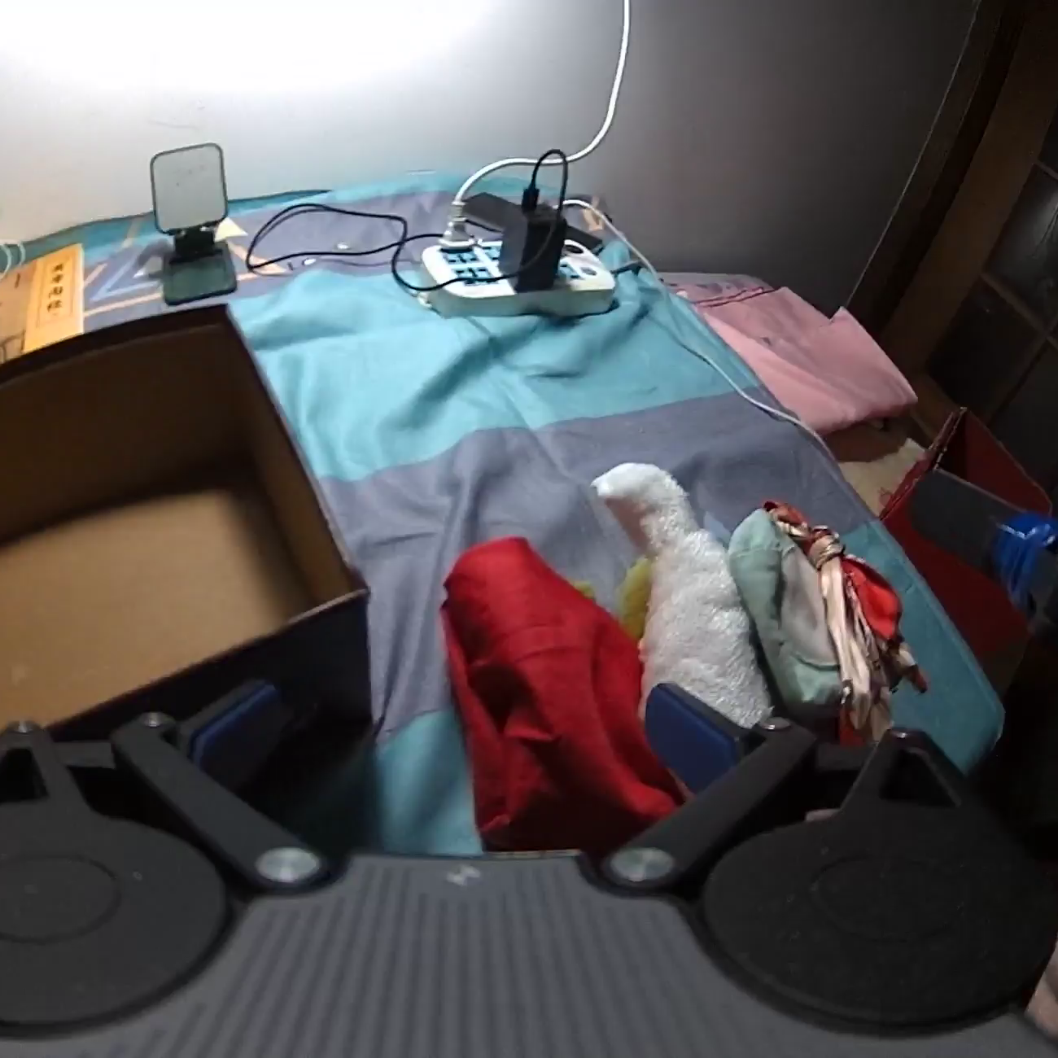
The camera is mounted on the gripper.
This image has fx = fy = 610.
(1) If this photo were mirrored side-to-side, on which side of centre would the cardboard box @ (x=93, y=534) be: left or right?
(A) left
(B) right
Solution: B
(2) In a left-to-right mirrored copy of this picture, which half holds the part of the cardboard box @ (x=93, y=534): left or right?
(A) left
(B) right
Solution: B
